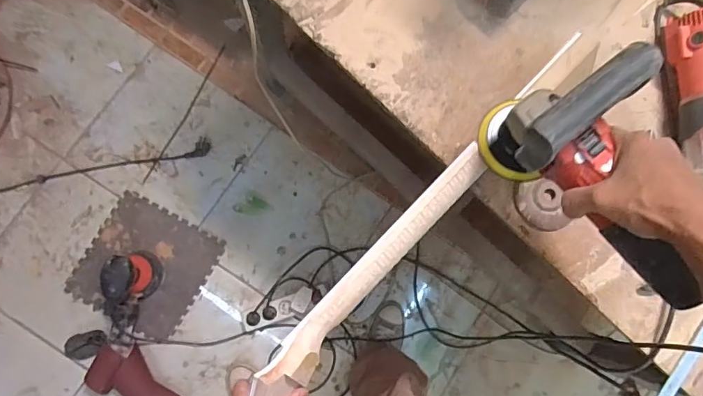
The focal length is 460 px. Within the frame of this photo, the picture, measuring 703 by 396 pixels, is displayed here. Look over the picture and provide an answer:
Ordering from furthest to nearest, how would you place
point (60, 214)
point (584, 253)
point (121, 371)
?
1. point (60, 214)
2. point (121, 371)
3. point (584, 253)

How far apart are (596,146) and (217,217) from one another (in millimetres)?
1053

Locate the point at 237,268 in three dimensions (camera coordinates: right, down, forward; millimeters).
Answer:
(-304, 189, 1264)

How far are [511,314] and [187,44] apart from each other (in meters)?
1.161

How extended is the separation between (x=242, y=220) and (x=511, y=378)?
0.851 meters

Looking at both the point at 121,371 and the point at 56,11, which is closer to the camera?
the point at 121,371

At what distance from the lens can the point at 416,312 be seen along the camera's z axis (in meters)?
1.253

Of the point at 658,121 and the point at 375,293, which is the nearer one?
the point at 658,121

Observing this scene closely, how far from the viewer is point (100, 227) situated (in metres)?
1.264

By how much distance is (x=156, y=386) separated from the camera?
1.163 meters

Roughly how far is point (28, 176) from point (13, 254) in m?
0.206

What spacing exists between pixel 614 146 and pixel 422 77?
0.270 meters

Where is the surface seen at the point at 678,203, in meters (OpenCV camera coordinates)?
(0.258, 0.004, 0.346)

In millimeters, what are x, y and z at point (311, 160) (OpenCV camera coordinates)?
(-109, -102, 1296)

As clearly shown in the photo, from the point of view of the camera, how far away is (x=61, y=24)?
131.7cm

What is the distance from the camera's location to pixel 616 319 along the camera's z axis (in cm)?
56.8

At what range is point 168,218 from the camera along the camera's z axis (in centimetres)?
126.8

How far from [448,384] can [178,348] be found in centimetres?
72.1

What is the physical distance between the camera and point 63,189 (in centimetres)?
128.1

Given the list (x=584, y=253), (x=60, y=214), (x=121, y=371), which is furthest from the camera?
(x=60, y=214)

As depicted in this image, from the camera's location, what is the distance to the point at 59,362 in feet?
3.954

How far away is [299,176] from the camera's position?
129.0 centimetres

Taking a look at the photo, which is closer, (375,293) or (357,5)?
(357,5)
